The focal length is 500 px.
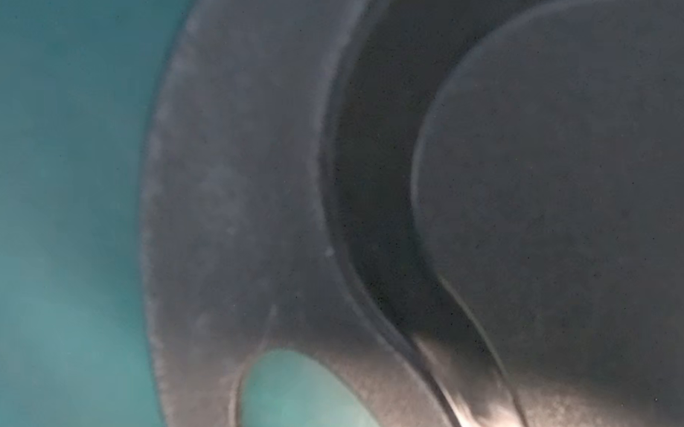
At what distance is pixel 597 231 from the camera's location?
0.065 metres

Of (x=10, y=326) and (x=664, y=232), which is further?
(x=10, y=326)

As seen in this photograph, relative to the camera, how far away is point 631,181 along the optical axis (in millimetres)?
60

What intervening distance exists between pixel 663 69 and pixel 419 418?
59 mm

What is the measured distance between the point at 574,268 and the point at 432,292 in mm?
22

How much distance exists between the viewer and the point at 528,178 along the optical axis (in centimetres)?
6.6

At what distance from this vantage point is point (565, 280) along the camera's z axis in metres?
0.069

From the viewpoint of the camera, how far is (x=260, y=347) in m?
0.082

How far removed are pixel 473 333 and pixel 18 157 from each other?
6.2cm

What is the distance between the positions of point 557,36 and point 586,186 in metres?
0.019

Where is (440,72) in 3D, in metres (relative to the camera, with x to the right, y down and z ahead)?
(0.013, -0.017, 0.065)

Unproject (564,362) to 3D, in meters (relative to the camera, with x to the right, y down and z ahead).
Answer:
(0.035, 0.022, 0.073)

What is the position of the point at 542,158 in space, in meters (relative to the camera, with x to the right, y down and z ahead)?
(0.027, -0.007, 0.064)

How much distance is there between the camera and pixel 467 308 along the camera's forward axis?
7.6 cm

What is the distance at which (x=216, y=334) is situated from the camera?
8.2cm

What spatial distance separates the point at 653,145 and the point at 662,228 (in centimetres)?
1.1

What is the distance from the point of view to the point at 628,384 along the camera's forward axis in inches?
2.76

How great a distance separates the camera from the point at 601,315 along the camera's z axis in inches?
2.69

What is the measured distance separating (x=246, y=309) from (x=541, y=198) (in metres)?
0.047
